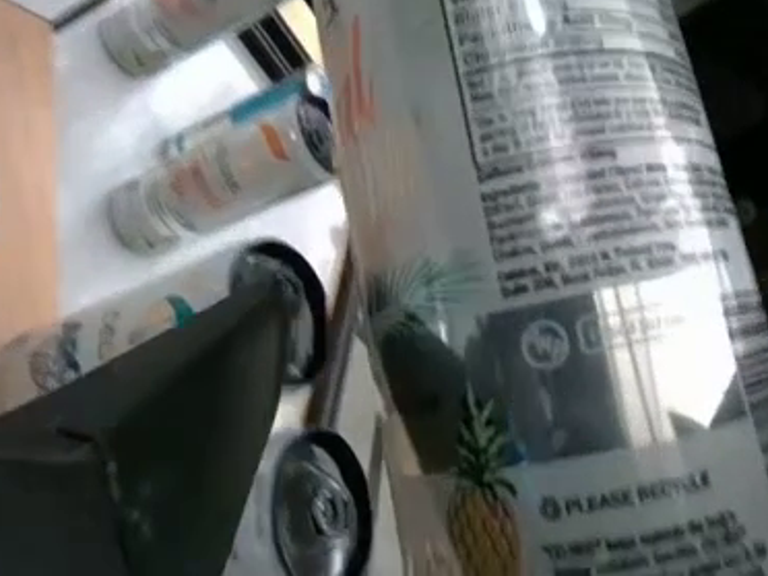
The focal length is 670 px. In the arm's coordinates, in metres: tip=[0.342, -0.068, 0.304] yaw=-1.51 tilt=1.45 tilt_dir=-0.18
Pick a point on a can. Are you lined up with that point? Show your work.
Can: pixel (601, 459)
Going straight down, the gripper lands: left of the image
Error right in the image ≈ -0.007 m (measured parallel to the ground, though from here the point appears right of the landing spot)
Error up in the image ≈ -0.035 m
Image right, in the arm's axes = (cos(yaw), sin(yaw)) = (cos(-1.51), sin(-1.51)) = (0.061, -0.998)
Image up, in the arm's axes = (-sin(yaw), cos(yaw)) = (0.998, 0.061)
Move = error right × image right + error up × image up = -0.007 × (0.061, -0.998) + (-0.035) × (0.998, 0.061) = (-0.035, 0.005) m
New position = tip + move = (0.342, -0.068) + (-0.035, 0.005) = (0.307, -0.063) m
Distance to move = √((-0.035)² + 0.005²) = 0.035 m
Lined up (within 0.02 m)? 0.035 ≥ 0.02, so no
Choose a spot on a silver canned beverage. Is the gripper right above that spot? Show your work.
Silver canned beverage: pixel (257, 162)
Going straight down, the gripper lands: left of the image
Error right in the image ≈ 0.064 m
Error up in the image ≈ 0.252 m
Image right, in the arm's axes = (cos(yaw), sin(yaw)) = (cos(-1.51), sin(-1.51)) = (0.061, -0.998)
Image up, in the arm's axes = (-sin(yaw), cos(yaw)) = (0.998, 0.061)
Move = error right × image right + error up × image up = 0.064 × (0.061, -0.998) + 0.252 × (0.998, 0.061) = (0.255, -0.049) m
New position = tip + move = (0.342, -0.068) + (0.255, -0.049) = (0.597, -0.117) m
Distance to move = √(0.255² + (-0.049)²) = 0.260 m
Lined up (within 0.02 m)? 0.260 ≥ 0.02, so no
